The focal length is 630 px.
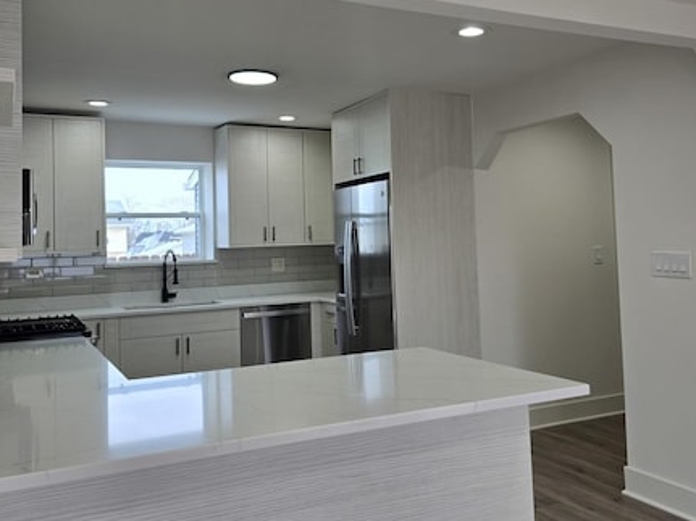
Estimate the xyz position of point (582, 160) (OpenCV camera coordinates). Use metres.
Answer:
(1.82, -0.79, 4.93)

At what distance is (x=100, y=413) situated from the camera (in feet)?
5.21

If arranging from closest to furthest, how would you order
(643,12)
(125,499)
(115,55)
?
(125,499), (643,12), (115,55)

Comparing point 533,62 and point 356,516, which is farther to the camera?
point 533,62

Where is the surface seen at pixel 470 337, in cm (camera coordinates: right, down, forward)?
(85, 53, 448)

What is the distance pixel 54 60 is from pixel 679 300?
3.39m

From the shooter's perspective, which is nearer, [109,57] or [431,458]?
[431,458]

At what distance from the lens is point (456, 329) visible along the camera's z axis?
14.5 ft

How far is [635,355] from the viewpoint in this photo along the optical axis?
3.42 meters

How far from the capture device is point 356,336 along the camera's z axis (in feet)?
14.7

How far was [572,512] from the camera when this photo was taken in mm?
3274

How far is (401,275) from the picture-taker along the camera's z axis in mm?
4166

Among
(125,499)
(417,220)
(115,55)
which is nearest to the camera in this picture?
(125,499)

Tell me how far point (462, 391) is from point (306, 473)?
466 millimetres

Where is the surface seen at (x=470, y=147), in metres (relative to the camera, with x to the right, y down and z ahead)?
(0.87, -0.80, 4.45)

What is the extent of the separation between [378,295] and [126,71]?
212cm

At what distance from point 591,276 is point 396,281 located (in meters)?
1.79

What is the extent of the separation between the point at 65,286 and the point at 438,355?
3497mm

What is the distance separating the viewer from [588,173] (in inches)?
195

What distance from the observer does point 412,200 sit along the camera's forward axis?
4221mm

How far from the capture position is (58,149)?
4.39 meters

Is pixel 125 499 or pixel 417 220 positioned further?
pixel 417 220

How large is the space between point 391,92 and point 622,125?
1.44 m
